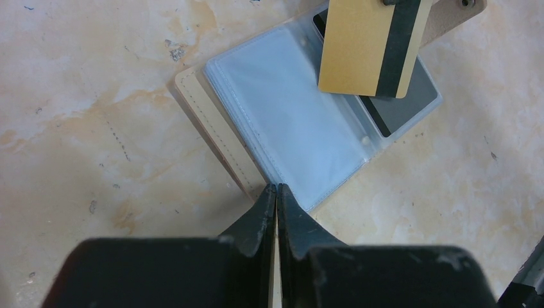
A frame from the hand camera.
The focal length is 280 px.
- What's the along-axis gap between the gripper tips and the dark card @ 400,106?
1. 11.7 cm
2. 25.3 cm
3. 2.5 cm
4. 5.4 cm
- 4
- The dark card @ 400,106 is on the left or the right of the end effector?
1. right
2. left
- 1
